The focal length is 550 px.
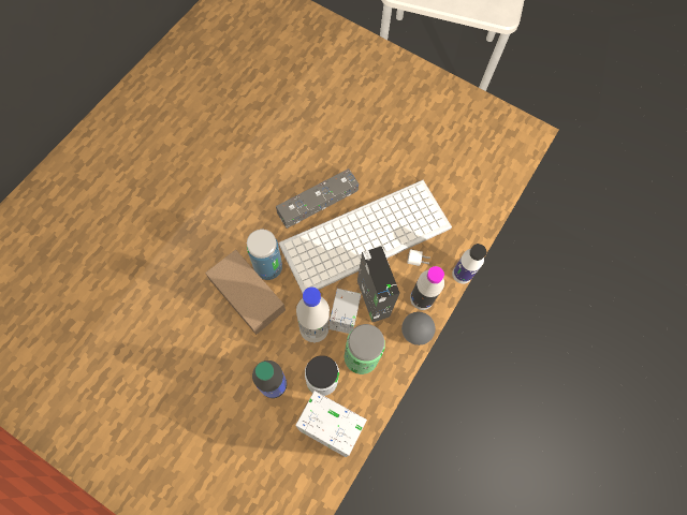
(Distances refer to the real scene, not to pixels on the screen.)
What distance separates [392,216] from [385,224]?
0.03m

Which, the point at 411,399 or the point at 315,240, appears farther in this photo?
the point at 411,399

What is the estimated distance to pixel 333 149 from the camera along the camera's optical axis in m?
1.28

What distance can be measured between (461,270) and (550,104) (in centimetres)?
132.0

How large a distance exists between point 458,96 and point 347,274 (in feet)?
1.78

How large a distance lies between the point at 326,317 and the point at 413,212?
354 millimetres

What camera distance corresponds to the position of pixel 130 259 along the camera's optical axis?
45.94 inches

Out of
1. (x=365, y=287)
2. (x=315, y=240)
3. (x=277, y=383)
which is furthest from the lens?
(x=315, y=240)

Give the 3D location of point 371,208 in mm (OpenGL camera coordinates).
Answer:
(63, 108, -1210)

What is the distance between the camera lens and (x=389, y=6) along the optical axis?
5.672 ft

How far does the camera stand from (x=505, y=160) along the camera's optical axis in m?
1.28

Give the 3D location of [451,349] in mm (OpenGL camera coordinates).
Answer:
(351, -298, -1781)

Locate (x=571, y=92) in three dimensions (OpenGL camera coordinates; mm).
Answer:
(899, 649, -2158)

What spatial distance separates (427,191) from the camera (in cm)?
123.0

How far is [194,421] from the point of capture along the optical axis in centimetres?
105.4

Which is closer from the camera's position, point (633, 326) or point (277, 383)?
point (277, 383)

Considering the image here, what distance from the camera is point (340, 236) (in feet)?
3.89

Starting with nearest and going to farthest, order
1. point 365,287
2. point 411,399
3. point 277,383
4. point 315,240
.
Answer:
point 277,383 → point 365,287 → point 315,240 → point 411,399

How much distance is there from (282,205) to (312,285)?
18.8 cm

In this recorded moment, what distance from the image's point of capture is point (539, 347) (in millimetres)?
1792

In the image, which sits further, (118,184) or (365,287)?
(118,184)

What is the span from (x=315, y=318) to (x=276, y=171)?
43.0cm

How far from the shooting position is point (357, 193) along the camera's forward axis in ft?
4.06
